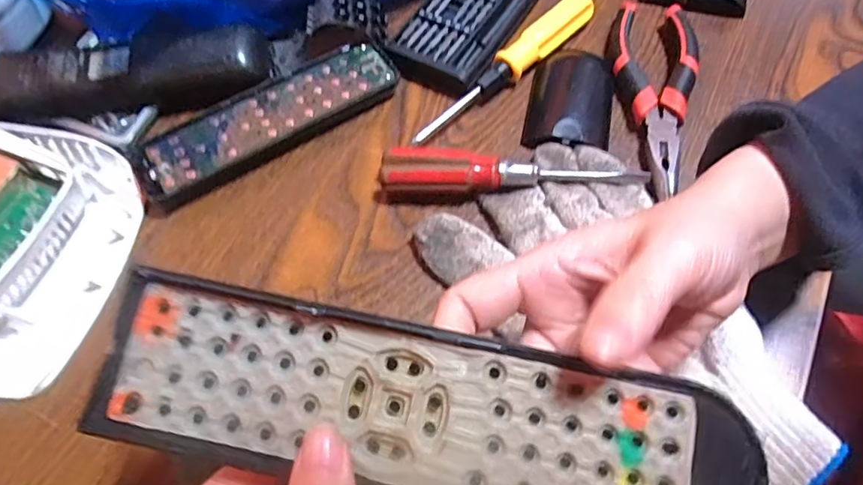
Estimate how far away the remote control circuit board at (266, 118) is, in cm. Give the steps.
Edges: (141, 186), (388, 61)
Actual size parallel to the image plane: about 16.5 cm
Size in pixels = sqrt((388 - 141)^2 + (186 - 61)^2) = 277 px
Focal length: about 570 px
Distance from the camera = focal length * actual size / size in pixels = 570 * 16.5 / 277 = 34.0 cm
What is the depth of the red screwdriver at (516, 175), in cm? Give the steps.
Edges: (379, 172), (646, 174)
Actual size parallel to the image plane: about 14.4 cm
Size in pixels = sqrt((646 - 379)^2 + (174 - 172)^2) = 267 px
Distance from the camera = focal length * actual size / size in pixels = 570 * 14.4 / 267 = 30.7 cm
